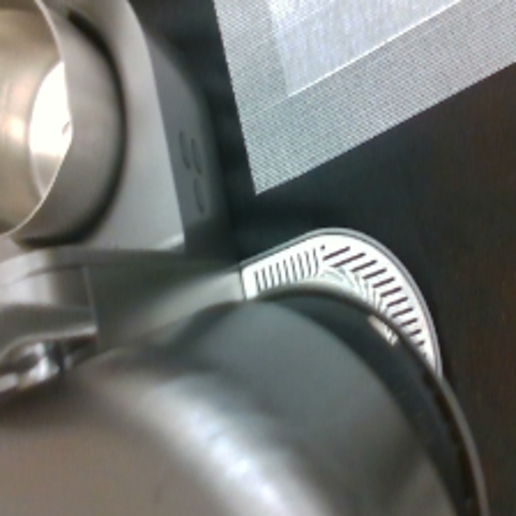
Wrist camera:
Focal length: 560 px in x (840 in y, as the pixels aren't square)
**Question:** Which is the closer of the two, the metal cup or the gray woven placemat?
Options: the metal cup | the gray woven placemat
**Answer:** the metal cup

